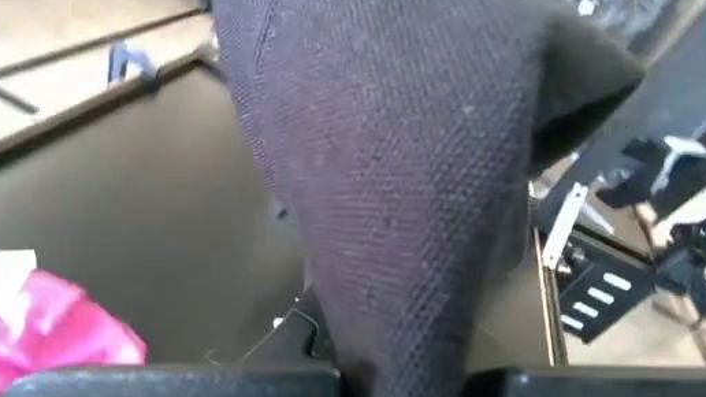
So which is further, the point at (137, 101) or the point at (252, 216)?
Of the point at (137, 101) and the point at (252, 216), the one sitting further away is the point at (137, 101).
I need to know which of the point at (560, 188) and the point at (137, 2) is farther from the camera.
When the point at (560, 188) and the point at (137, 2) are compared by camera distance, the farther is the point at (137, 2).
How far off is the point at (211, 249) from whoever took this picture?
The z-distance from the camera to the point at (211, 249) is 52.0 cm.
